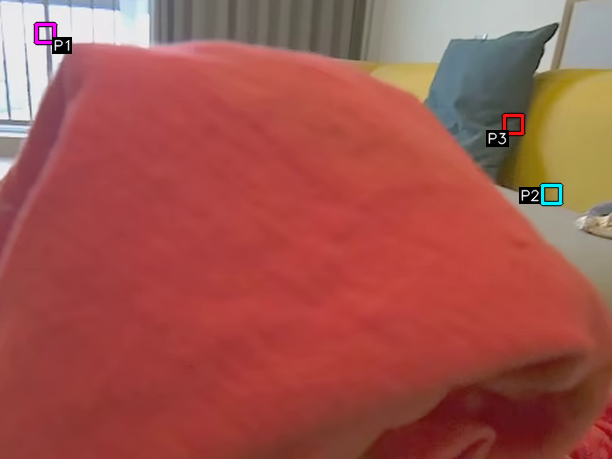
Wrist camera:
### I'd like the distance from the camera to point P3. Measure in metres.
1.73

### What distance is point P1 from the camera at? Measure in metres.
3.56

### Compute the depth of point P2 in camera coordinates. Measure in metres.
1.56

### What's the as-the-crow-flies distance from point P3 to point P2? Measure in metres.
0.26

